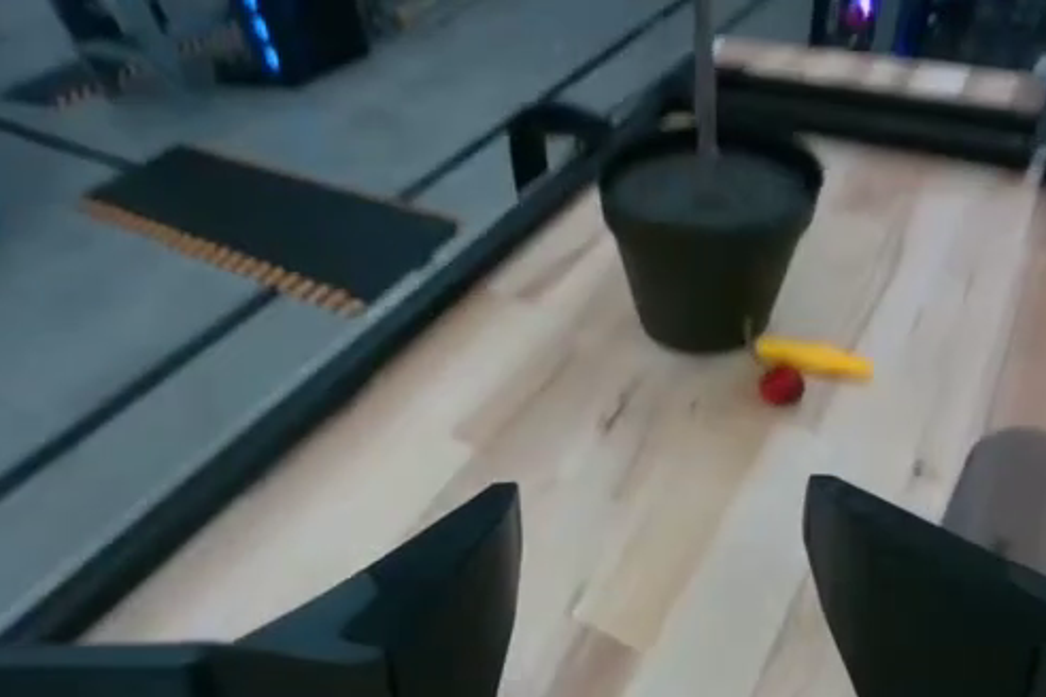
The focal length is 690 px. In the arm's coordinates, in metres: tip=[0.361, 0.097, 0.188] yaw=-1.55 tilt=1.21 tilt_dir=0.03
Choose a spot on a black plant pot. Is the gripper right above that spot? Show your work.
Black plant pot: pixel (711, 243)
Going straight down, the gripper lands: below the image
Offset right in the image: about 0.043 m
Offset up in the image: about 0.236 m
Image right, in the arm's axes = (cos(yaw), sin(yaw)) = (cos(-1.55), sin(-1.55)) = (0.021, -1.000)
Image up, in the arm's axes = (-sin(yaw), cos(yaw)) = (1.000, 0.021)
Move = offset right * image right + offset up * image up = 0.043 * (0.021, -1.000) + 0.236 * (1.000, 0.021) = (0.237, -0.038) m
New position = tip + move = (0.361, 0.097) + (0.237, -0.038) = (0.598, 0.059) m
Distance to move = sqrt(0.237^2 + (-0.038)^2) = 0.240 m
Lined up (within 0.02 m)? 0.240 >= 0.02, so no
